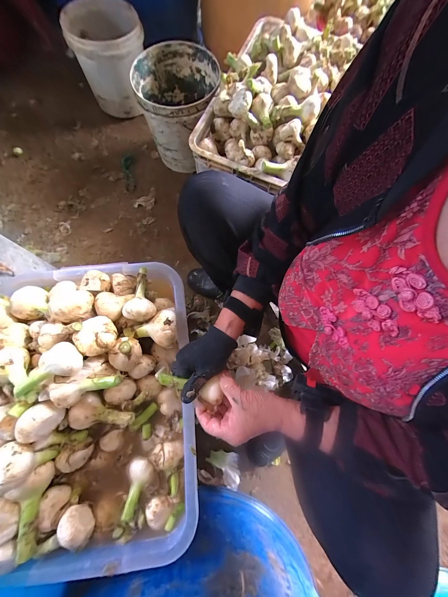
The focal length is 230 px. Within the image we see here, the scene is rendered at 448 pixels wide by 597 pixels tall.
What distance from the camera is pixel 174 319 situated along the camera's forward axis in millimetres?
409

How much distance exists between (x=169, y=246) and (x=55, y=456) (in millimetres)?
628

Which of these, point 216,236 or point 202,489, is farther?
point 202,489

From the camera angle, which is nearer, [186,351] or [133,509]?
[186,351]

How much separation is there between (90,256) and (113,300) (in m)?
0.529

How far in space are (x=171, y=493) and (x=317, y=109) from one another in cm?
82.4

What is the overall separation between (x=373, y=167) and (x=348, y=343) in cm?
16.4

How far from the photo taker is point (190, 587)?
1.136ft

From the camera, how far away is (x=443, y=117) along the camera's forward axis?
0.137 metres

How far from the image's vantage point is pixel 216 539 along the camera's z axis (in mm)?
440

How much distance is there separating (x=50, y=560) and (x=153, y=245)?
0.739m

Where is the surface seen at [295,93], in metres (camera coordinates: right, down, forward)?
(0.170, -0.488, 0.544)

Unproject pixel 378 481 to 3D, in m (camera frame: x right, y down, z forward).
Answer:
(0.183, 0.217, 0.270)

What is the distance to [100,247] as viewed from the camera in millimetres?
823

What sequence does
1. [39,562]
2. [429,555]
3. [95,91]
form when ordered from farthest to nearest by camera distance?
[95,91]
[39,562]
[429,555]

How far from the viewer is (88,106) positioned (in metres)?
1.025

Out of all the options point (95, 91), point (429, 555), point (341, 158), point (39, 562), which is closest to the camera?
point (341, 158)

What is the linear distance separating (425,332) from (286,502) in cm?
70.6

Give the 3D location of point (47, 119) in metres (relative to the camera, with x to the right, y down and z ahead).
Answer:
(-0.842, -0.857, 1.092)

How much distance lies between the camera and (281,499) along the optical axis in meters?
0.636

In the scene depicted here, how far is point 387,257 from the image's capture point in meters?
0.188

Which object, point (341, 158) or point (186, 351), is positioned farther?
point (186, 351)

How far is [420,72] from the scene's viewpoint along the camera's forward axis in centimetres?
14.4
